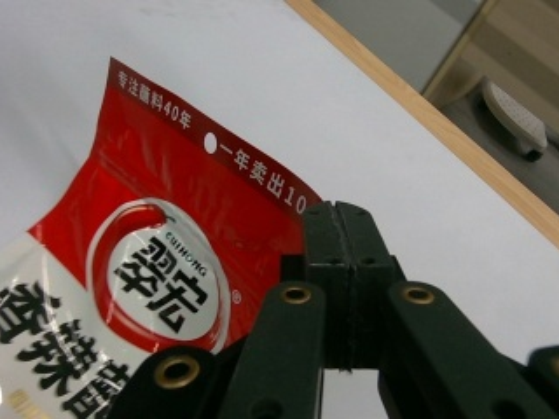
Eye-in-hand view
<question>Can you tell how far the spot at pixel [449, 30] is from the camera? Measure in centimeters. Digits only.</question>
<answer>126.1</answer>
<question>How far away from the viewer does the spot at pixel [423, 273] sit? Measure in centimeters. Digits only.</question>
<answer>27.2</answer>
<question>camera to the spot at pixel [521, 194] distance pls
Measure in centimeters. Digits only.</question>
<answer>40.5</answer>
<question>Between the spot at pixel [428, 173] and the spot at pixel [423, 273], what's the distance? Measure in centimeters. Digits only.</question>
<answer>11.4</answer>
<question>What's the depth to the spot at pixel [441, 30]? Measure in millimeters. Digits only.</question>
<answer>1280</answer>
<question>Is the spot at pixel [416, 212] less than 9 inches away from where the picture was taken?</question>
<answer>No.</answer>
